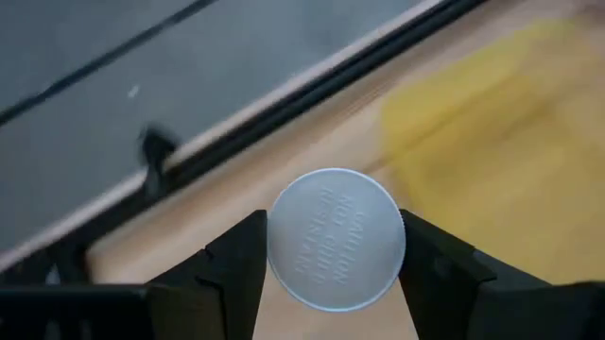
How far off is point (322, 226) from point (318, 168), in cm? Around 22.9 cm
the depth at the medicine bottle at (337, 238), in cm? Around 9.6 cm
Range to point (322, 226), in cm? Around 9.7 cm
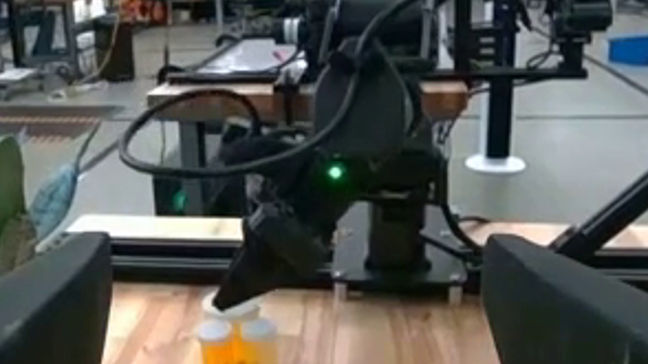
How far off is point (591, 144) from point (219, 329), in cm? Around 373.6 cm
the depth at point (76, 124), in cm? Around 454.4 cm
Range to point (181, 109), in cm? Around 177.8 cm
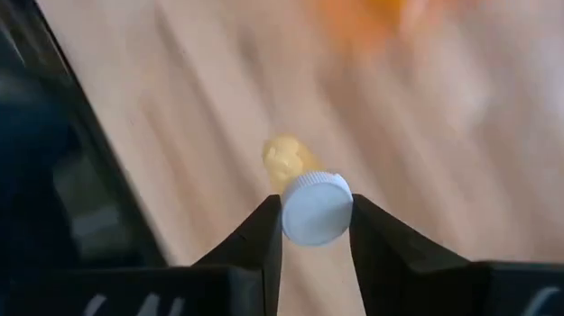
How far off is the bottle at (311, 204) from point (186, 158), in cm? Around 17.2 cm
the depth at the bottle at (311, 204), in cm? Around 9.9 cm
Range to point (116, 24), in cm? Around 24.6 cm
